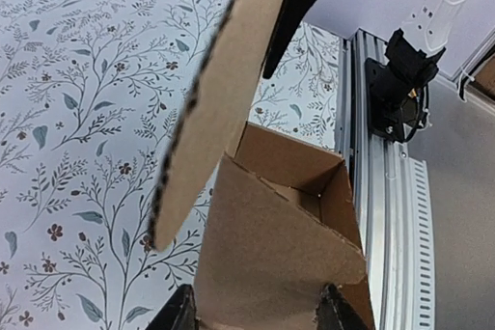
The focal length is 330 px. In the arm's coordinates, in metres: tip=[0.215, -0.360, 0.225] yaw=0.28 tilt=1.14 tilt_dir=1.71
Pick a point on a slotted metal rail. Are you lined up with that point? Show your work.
Slotted metal rail: pixel (389, 195)
Going straight down, the gripper lands at: (243, 308)
Gap right in the image ≈ 0.263 m
Gap up in the image ≈ 0.187 m
Image right, in the arm's axes = (cos(yaw), sin(yaw)) = (cos(0.28), sin(0.28)) = (0.961, 0.276)
Image up, in the arm's axes = (-sin(yaw), cos(yaw)) = (-0.276, 0.961)
Move = gap right × image right + gap up × image up = 0.263 × (0.961, 0.276) + 0.187 × (-0.276, 0.961) = (0.201, 0.252) m
Goal = tip + move = (0.215, -0.360) + (0.201, 0.252) = (0.416, -0.108) m
Distance to move = √(0.201² + 0.252²) = 0.322 m
Lined up (within 0.02 m)? 0.322 ≥ 0.02, so no
